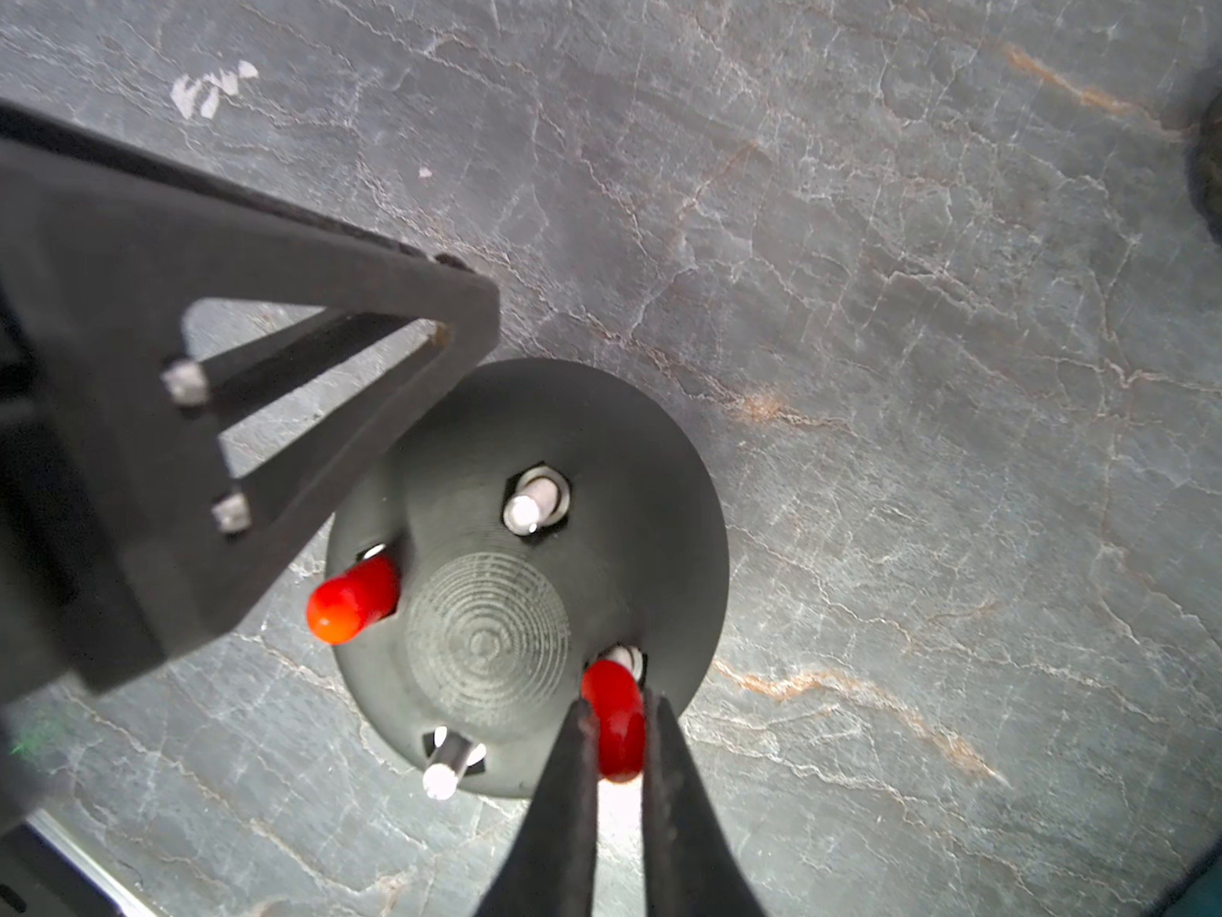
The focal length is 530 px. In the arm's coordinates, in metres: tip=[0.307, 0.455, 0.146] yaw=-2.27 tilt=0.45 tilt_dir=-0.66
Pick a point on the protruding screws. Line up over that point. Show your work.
Protruding screws: at (532, 505)
Spot straight below the gripper: (617, 735)
Error right in the image ≈ -0.020 m
Error up in the image ≈ 0.036 m
Image right, in the arm's axes = (cos(yaw), sin(yaw)) = (cos(-2.27), sin(-2.27)) = (-0.644, -0.765)
Image up, in the arm's axes = (-sin(yaw), cos(yaw)) = (0.765, -0.644)
Move = error right · image right + error up · image up = -0.020 · (-0.644, -0.765) + 0.036 · (0.765, -0.644) = (0.040, -0.008) m
Goal = tip + move = (0.307, 0.455) + (0.040, -0.008) = (0.347, 0.447) m
Distance to move = √(0.040² + (-0.008)²) = 0.041 m
Lined up already (within 0.02 m)? 0.041 ≥ 0.02, so no
